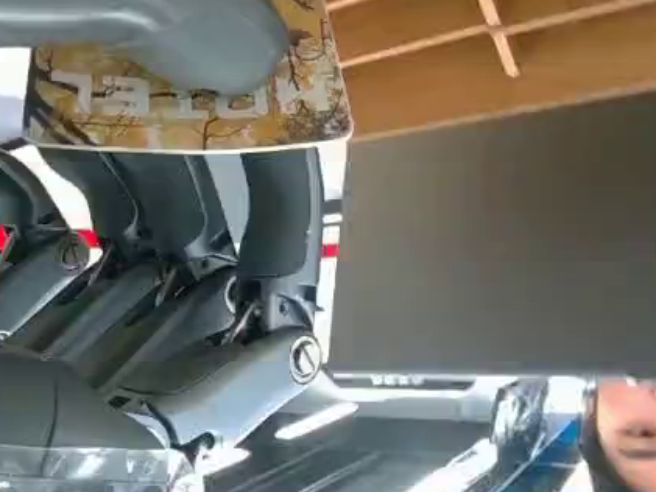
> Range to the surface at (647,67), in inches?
roughly 8 in
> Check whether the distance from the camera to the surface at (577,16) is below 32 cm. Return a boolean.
true
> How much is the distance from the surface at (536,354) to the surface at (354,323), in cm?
roughly 8 cm
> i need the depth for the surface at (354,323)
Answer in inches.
roughly 13 in
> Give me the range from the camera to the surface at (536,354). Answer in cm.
roughly 28 cm
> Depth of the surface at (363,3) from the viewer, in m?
roughly 0.23 m
